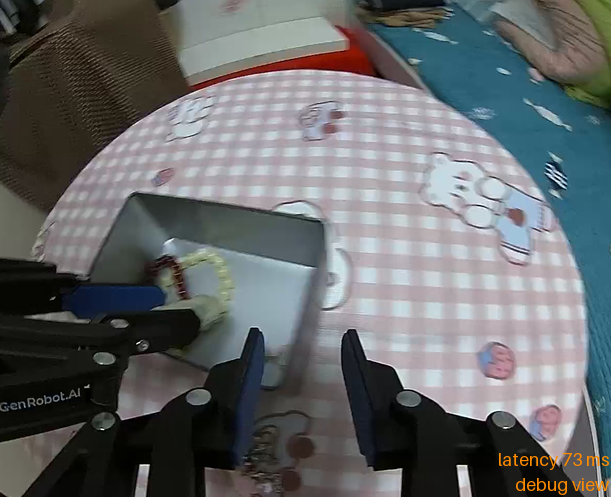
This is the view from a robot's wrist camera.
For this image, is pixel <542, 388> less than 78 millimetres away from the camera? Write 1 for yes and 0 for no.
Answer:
0
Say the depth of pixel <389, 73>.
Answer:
About 996 millimetres
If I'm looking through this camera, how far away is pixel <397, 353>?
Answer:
About 198 millimetres
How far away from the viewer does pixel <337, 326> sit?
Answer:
About 211 millimetres
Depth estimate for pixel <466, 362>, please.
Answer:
About 188 millimetres
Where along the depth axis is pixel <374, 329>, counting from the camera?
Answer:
About 207 millimetres
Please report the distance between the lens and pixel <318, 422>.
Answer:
About 181 millimetres
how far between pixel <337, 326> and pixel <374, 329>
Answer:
About 26 millimetres
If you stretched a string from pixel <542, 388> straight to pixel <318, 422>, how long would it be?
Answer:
About 165 millimetres
